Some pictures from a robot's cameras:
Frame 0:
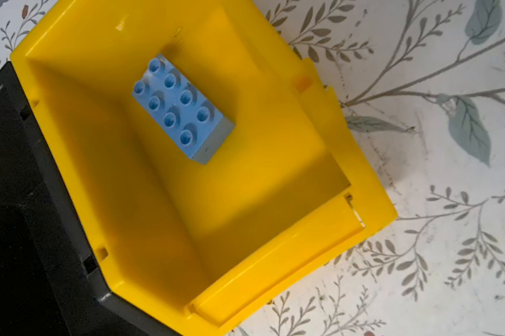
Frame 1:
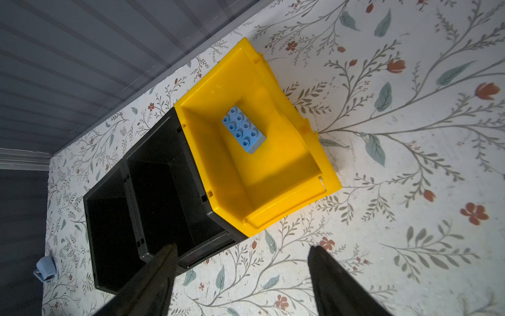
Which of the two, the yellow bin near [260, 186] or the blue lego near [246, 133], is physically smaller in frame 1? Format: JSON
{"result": "blue lego"}
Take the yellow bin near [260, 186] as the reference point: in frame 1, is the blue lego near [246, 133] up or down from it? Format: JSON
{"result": "up"}
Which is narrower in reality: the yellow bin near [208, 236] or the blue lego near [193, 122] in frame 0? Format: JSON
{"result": "blue lego"}
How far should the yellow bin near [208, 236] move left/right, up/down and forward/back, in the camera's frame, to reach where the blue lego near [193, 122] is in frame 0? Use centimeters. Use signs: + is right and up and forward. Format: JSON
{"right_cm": -0.8, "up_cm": 6.4, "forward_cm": -1.2}
